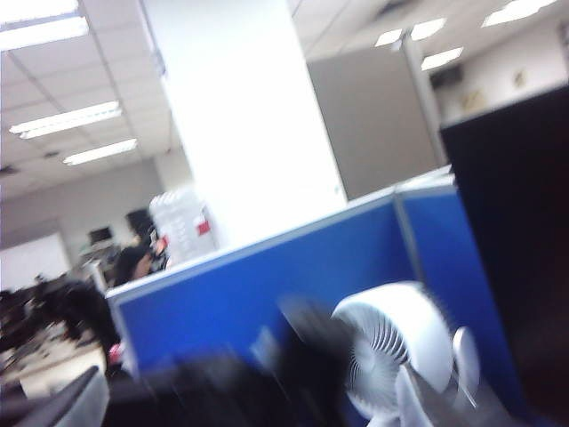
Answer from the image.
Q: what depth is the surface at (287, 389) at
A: Depth: 0.276 m.
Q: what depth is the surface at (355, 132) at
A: Depth: 2.174 m.
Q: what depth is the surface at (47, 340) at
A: Depth: 4.351 m.
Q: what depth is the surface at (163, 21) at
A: Depth: 2.005 m.
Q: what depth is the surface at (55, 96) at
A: Depth: 3.787 m.
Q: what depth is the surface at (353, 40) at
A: Depth: 4.919 m.
